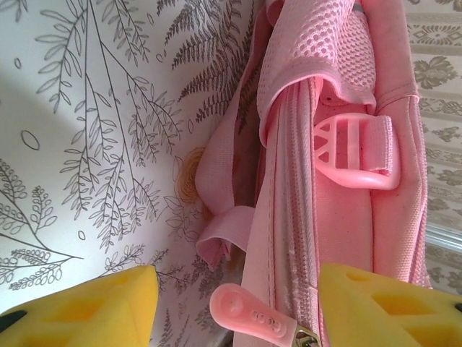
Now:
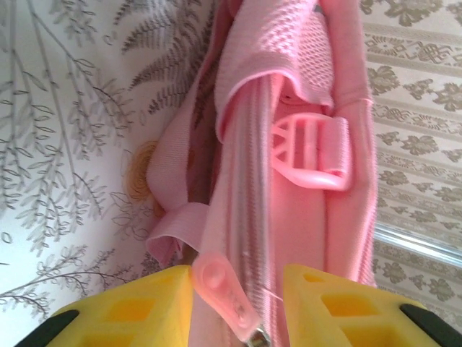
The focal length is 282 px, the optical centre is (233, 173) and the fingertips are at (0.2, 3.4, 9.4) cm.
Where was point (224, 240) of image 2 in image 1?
[270, 240]
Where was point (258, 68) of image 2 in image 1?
[297, 73]
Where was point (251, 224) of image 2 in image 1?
[296, 224]
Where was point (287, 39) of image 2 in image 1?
[325, 43]
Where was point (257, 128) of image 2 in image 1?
[298, 131]
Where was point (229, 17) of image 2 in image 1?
[269, 26]
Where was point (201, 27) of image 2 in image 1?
[241, 38]
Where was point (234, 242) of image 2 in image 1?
[279, 241]
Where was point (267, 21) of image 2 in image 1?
[305, 27]
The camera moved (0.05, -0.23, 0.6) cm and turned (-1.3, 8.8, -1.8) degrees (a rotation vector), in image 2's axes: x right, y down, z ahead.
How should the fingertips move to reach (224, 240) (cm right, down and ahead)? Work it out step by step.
In image 1: (270, 240)
Lens distortion: small
With the camera's turn undone = (270, 240) rotated by (1.3, -8.8, 1.8) degrees = (224, 233)
Disparity in y = 233 - 240 = -7 px, too small to triangulate
Estimated depth ≈ 10.4 cm
Right of the camera = (x - centre x) * depth / focal length = (224 - 233) * 10.4 / 282 = -0.3 cm
Down from the camera = (y - centre y) * depth / focal length = (240 - 173) * 10.4 / 282 = 2.5 cm
Offset = (right, down, depth) - fingertips = (-0.3, 2.5, 10.4) - (0.2, 3.4, 9.4) = (-0.5, -0.9, 1.0) cm
Between the fingers? maybe
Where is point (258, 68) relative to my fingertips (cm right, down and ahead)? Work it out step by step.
In image 1: (297, 73)
Lens distortion: small
With the camera's turn undone = (297, 73) rotated by (1.3, -8.8, 1.8) degrees = (256, 70)
Disparity in x = 256 - 258 = -2 px, too small to triangulate
Estimated depth ≈ 11.9 cm
Right of the camera = (x - centre x) * depth / focal length = (258 - 233) * 11.9 / 282 = 1.1 cm
Down from the camera = (y - centre y) * depth / focal length = (68 - 173) * 11.9 / 282 = -4.4 cm
Offset = (right, down, depth) - fingertips = (1.1, -4.4, 11.9) - (0.2, 3.4, 9.4) = (0.9, -7.8, 2.5) cm
Between the fingers? no
